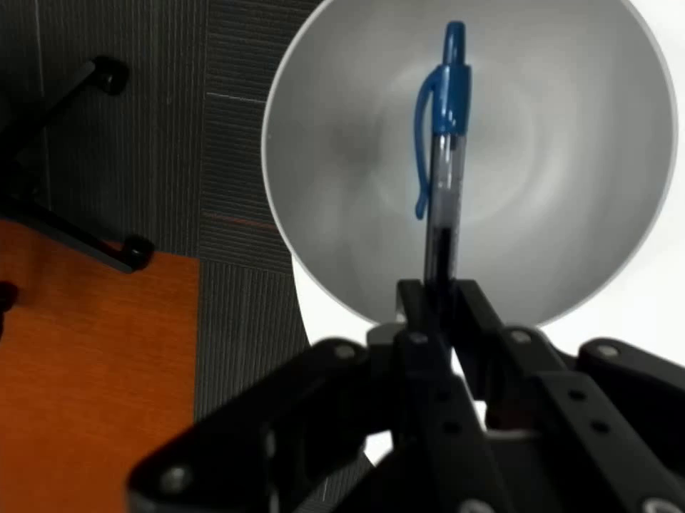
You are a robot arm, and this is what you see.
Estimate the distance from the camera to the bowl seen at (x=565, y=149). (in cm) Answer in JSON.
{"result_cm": 26.4}

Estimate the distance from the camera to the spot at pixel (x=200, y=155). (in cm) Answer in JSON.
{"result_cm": 105.0}

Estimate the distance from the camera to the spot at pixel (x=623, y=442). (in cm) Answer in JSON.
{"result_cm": 8.4}

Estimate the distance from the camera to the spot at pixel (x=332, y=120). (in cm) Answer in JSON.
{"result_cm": 25.9}

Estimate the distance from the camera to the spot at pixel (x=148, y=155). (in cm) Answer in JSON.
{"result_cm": 106.8}

